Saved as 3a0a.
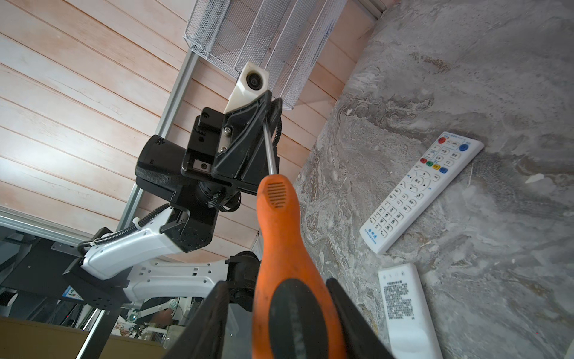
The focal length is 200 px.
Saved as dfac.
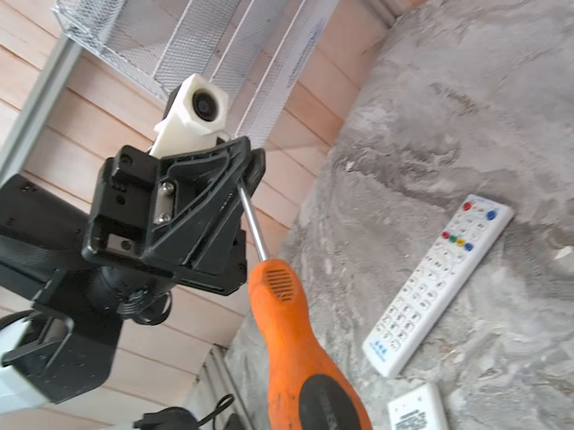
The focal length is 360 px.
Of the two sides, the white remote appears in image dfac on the right.
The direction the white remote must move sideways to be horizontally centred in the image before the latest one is left.
